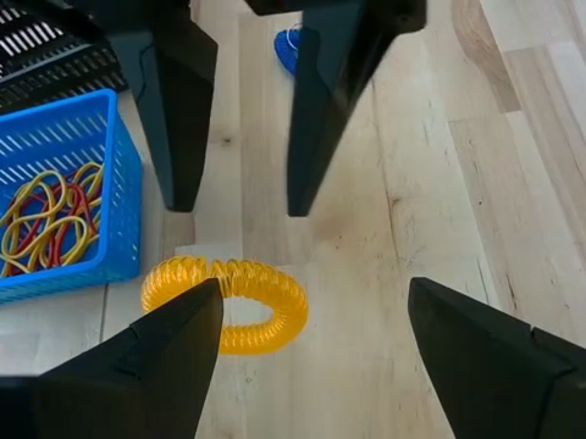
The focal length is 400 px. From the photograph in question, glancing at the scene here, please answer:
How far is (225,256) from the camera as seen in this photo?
0.776ft

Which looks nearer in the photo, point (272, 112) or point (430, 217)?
point (430, 217)

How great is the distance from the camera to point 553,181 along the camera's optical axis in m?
0.221

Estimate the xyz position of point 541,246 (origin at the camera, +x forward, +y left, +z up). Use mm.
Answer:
(208, -130, -14)

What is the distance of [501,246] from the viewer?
21.2 cm

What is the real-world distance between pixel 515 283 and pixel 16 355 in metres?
0.289

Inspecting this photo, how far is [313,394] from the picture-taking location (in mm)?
198

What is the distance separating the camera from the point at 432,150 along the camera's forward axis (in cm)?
24.2

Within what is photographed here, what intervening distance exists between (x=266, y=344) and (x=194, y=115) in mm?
83

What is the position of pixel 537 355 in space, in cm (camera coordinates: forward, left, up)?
(6.5, -4.0, -2.2)

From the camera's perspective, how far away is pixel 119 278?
233 mm

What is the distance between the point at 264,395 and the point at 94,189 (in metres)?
0.170

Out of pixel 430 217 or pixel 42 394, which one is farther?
pixel 430 217

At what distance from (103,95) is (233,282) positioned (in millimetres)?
181

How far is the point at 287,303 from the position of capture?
0.110 meters

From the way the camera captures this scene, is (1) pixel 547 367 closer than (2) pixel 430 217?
Yes

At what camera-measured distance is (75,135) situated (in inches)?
9.87
